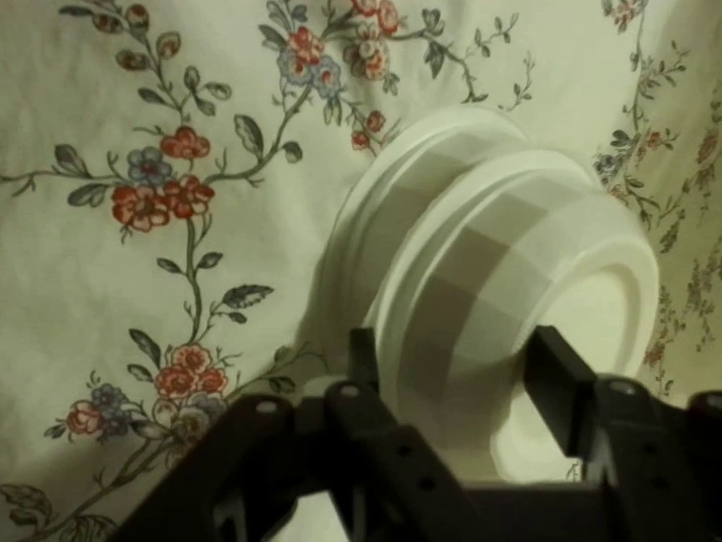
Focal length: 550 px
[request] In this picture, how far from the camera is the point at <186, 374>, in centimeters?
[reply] 15.5
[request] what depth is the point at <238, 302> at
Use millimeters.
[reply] 160
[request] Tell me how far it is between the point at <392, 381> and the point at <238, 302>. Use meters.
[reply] 0.051
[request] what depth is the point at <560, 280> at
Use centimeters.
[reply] 15.6
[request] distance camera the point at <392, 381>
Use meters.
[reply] 0.164
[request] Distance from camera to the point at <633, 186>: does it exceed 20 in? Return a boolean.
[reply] False
